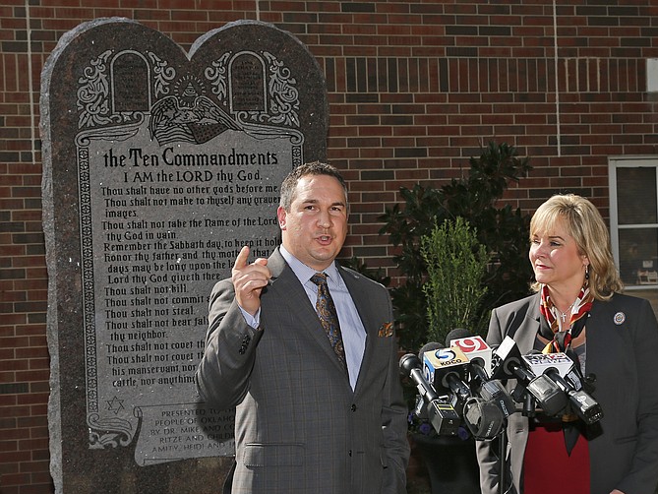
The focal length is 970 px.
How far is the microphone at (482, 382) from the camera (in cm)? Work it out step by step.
Opposite edges: (465, 328), (505, 418)
Physical size across the line of sight ≈ 26.3 cm
Size in pixels = √((505 − 465)² + (418 − 328)²) = 98 px
Distance = focal length × physical size / size in pixels = 970 × 26.3 / 98 = 260.3 cm
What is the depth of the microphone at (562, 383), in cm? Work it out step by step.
Opposite edges: (523, 356), (603, 416)
Physical size across the line of sight ≈ 27.1 cm
Size in pixels = √((603 − 523)² + (416 − 356)²) = 100 px
Distance = focal length × physical size / size in pixels = 970 × 27.1 / 100 = 262.9 cm
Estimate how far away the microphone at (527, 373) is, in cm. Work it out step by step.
Opposite edges: (493, 351), (568, 403)
Physical size across the line of sight ≈ 24.6 cm
Size in pixels = √((568 − 493)² + (403 − 351)²) = 91 px
Distance = focal length × physical size / size in pixels = 970 × 24.6 / 91 = 262.2 cm
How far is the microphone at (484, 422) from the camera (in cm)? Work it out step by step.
Opposite edges: (481, 398), (481, 440)
Physical size across the line of sight ≈ 10.3 cm
Size in pixels = 440 − 398 = 42 px
Distance = focal length × physical size / size in pixels = 970 × 10.3 / 42 = 237.9 cm
